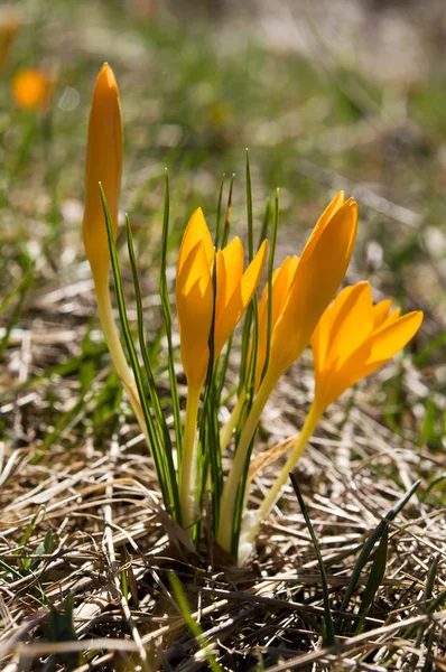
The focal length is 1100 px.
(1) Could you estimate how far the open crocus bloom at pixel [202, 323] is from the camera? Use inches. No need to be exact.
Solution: Around 8 inches
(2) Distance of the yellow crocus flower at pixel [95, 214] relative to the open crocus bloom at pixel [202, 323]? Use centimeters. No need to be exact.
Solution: Around 3 centimeters
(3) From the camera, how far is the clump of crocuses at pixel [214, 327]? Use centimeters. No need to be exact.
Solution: Around 22 centimeters
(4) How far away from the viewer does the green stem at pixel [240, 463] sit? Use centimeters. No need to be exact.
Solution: Around 23 centimeters
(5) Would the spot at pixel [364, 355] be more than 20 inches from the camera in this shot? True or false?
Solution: False
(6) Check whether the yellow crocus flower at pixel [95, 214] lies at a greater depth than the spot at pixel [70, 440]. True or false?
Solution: False
